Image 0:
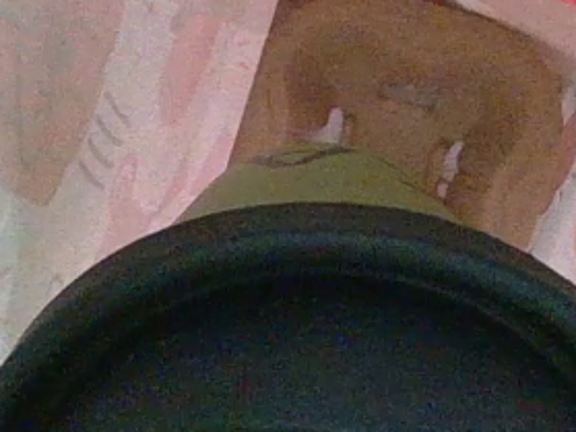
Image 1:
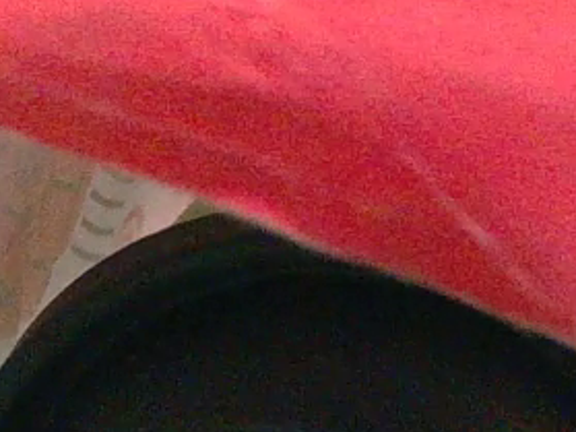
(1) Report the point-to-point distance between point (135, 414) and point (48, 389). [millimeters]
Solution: 19
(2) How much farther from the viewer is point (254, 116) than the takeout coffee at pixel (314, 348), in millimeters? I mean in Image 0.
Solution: 236
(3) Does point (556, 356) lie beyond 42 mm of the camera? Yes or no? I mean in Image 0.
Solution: yes
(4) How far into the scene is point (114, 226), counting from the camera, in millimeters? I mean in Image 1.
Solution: 304
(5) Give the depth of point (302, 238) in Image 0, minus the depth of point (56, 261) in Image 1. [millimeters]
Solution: -235
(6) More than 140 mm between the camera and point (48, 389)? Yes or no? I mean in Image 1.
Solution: no
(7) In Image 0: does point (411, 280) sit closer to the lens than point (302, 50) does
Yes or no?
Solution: yes
